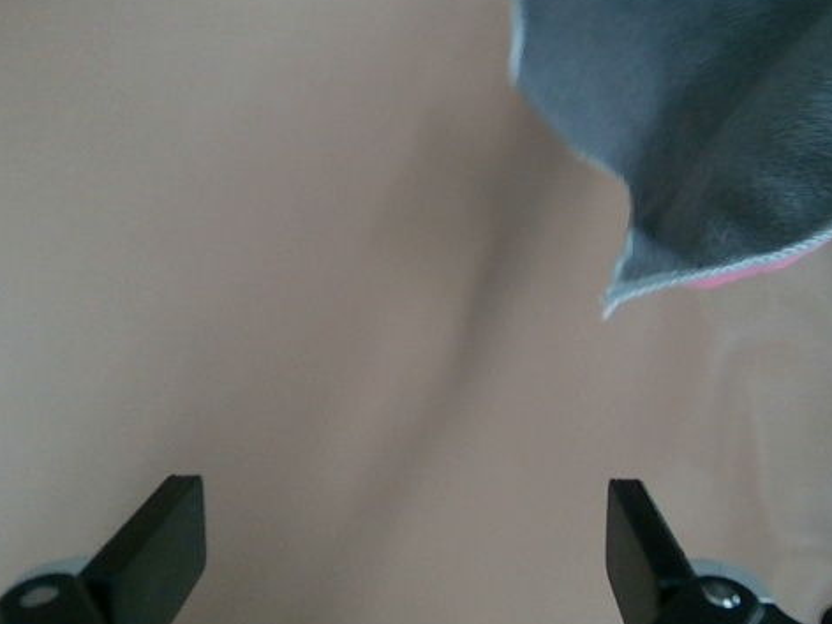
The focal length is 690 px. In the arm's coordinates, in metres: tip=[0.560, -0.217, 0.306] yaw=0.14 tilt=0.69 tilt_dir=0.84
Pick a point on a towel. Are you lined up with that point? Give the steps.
Towel: pixel (783, 67)
Spot straight below the gripper: (166, 484)
Offset right in the image ~ 0.171 m
Offset up in the image ~ 0.165 m
Image right, in the arm's axes = (cos(yaw), sin(yaw)) = (cos(0.14), sin(0.14)) = (0.990, 0.140)
Image up, in the arm's axes = (-sin(yaw), cos(yaw)) = (-0.140, 0.990)
Move = offset right * image right + offset up * image up = 0.171 * (0.990, 0.140) + 0.165 * (-0.140, 0.990) = (0.146, 0.187) m
Goal = tip + move = (0.560, -0.217) + (0.146, 0.187) = (0.706, -0.030) m
Distance to move = sqrt(0.146**2 + 0.187**2) = 0.237 m
Lined up (within 0.02 m)? 0.237 >= 0.02, so no
